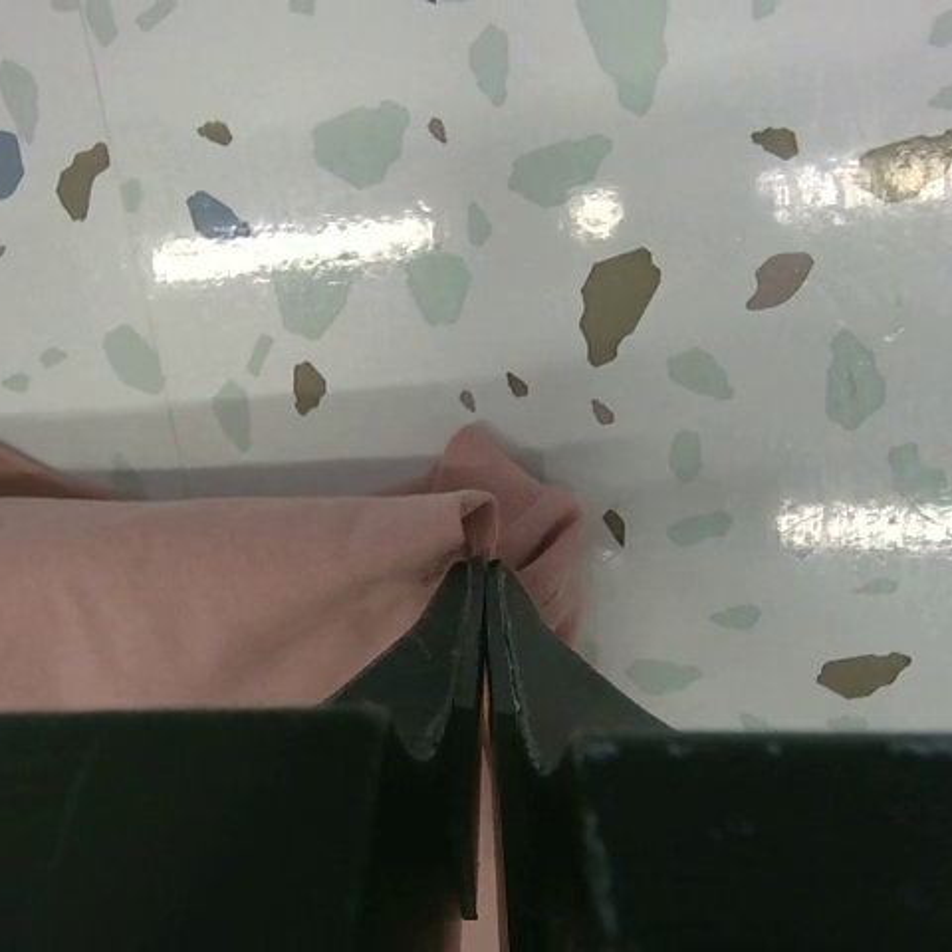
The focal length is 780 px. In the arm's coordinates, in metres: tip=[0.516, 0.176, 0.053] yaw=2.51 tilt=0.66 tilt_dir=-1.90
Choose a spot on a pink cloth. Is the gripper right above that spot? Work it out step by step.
Pink cloth: at (141, 595)
Spot straight below the gripper: (510, 543)
Gap right in the image ≈ -0.075 m
Gap up in the image ≈ -0.009 m
Image right, in the arm's axes = (cos(yaw), sin(yaw)) = (cos(2.51), sin(2.51)) = (-0.807, 0.590)
Image up, in the arm's axes = (-sin(yaw), cos(yaw)) = (-0.590, -0.807)
Move = gap right × image right + gap up × image up = -0.075 × (-0.807, 0.590) + (-0.009) × (-0.590, -0.807) = (0.066, -0.037) m
New position = tip + move = (0.516, 0.176) + (0.066, -0.037) = (0.582, 0.139) m
Distance to move = √(0.066² + (-0.037)²) = 0.076 m
Lined up (within 0.02 m)? 0.076 ≥ 0.02, so no
